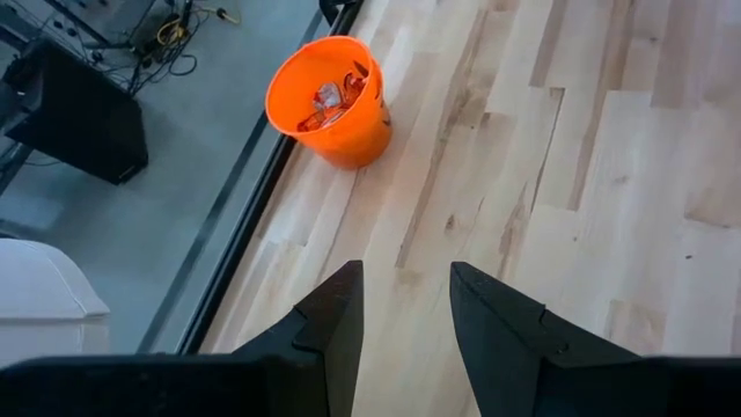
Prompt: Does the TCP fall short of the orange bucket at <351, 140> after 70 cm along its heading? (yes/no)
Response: No

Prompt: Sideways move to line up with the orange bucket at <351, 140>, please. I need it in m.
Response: 0.039 m to the left

